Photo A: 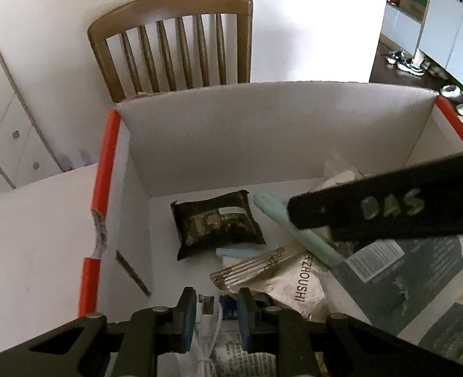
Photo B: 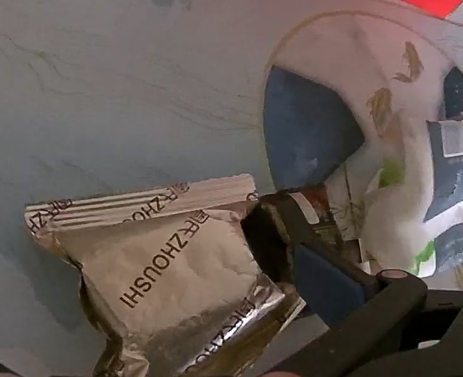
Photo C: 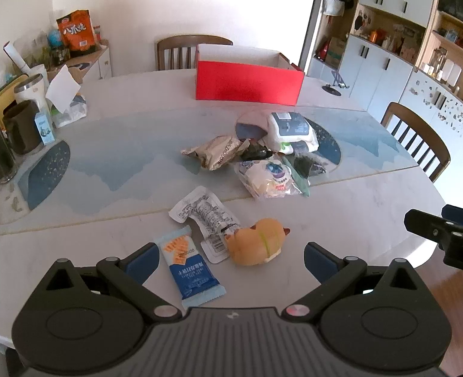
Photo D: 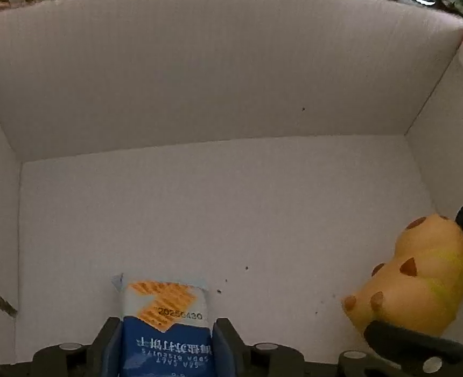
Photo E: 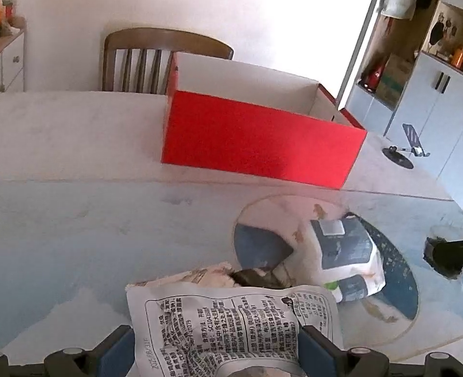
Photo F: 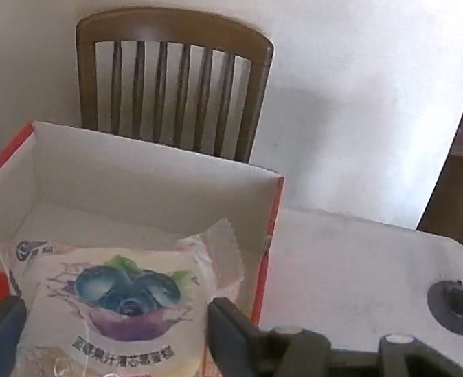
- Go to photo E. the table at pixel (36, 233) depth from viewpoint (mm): 327
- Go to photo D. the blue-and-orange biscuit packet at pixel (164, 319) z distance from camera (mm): 144
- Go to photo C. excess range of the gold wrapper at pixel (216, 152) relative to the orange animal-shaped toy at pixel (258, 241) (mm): 93
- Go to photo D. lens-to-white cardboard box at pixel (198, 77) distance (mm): 207
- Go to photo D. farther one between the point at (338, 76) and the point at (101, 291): point at (338, 76)
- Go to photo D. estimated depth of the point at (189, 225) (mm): 222
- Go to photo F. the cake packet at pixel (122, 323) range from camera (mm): 131
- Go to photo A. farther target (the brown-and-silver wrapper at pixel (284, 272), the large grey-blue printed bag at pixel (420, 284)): brown-and-silver wrapper
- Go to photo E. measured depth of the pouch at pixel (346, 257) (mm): 350
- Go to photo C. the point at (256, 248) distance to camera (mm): 238
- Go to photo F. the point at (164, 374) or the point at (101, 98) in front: point at (164, 374)
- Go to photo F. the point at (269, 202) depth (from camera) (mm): 527
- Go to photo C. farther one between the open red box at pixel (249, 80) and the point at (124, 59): point at (124, 59)
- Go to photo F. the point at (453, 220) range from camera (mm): 2058
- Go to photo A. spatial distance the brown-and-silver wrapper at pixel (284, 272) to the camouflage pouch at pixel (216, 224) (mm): 67
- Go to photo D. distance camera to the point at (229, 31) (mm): 186
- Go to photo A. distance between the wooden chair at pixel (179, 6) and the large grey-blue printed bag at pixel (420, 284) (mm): 847
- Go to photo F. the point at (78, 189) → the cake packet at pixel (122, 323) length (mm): 456
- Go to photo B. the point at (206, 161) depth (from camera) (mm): 234
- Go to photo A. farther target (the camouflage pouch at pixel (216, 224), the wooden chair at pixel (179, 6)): wooden chair
